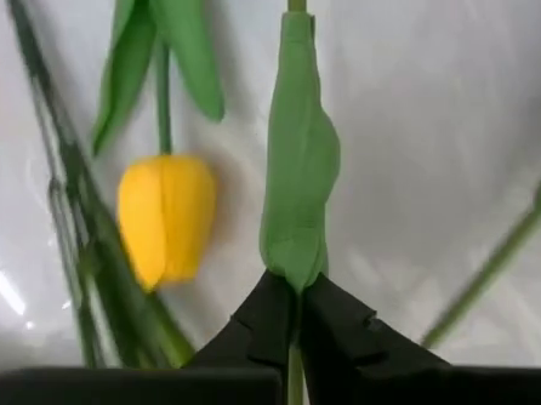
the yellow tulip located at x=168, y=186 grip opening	1.3 inches
